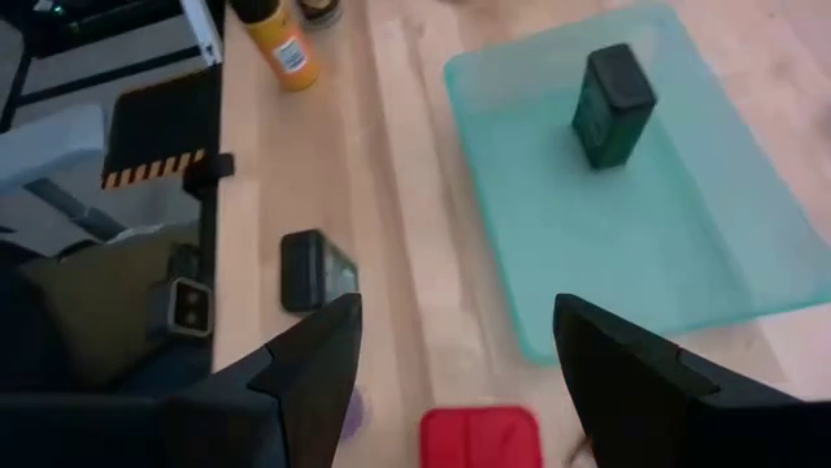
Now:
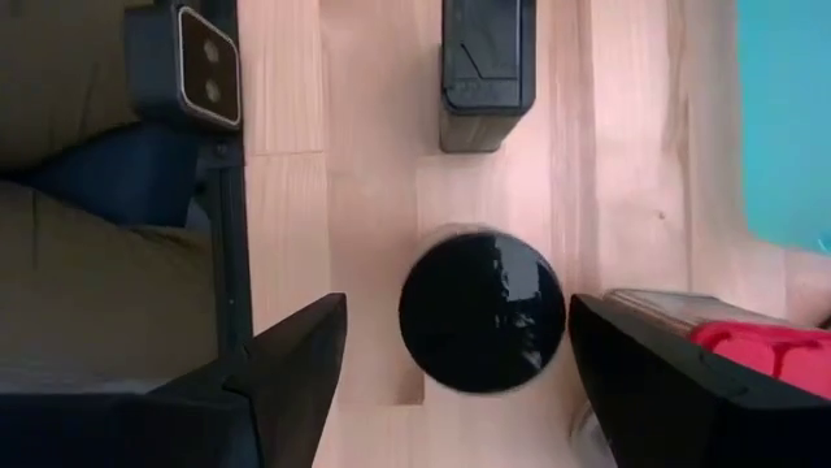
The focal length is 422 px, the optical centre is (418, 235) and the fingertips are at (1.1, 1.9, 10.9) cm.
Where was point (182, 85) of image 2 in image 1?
[172, 317]
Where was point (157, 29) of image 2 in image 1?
[163, 291]
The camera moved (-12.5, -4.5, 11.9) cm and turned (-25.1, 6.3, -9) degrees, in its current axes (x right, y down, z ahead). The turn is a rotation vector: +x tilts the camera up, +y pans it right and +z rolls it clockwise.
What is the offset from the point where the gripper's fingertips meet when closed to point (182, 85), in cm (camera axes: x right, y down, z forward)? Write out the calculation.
In image 1: (172, 317)
Lens distortion: small
Without the rotation = (172, 317) rotated by (25.1, -6.3, 9) degrees = (99, 80)
Parallax in x = 99 - 182 = -83 px
Pixels from centre = 99 - 418 = -319 px
Depth = (focal length · move right - pixels from centre · move ahead) / parallax = (422 · (-12.5) - (-319) · 11.9) / (-83) = (-5275 - (-3796.1)) / (-83) = -1478.9 / (-83) = 17.8 cm
Right of the camera ≈ -10.1 cm
Down from the camera ≈ -6.4 cm
From the fingertips = (right, down, depth) - fingertips = (-10.1, -6.4, 17.8) - (1.1, 1.9, 10.9) = (-11.2, -8.3, 6.9) cm
Would closing now pinch that exact spot? no
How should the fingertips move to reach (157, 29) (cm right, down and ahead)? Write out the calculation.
In image 1: (163, 291)
Lens distortion: small
Without the rotation = (163, 291) rotated by (25.1, -6.3, 9) degrees = (84, 47)
Parallax in x = 84 - 157 = -73 px
Pixels from centre = 84 - 418 = -334 px
Depth = (focal length · move right - pixels from centre · move ahead) / parallax = (422 · (-12.5) - (-334) · 11.9) / (-73) = (-5275 - (-3974.6)) / (-73) = -1300.4 / (-73) = 17.8 cm
Right of the camera ≈ -11.1 cm
Down from the camera ≈ -8.9 cm
From the fingertips = (right, down, depth) - fingertips = (-11.1, -8.9, 17.8) - (1.1, 1.9, 10.9) = (-12.2, -10.8, 6.9) cm
Would closing now pinch that exact spot? no
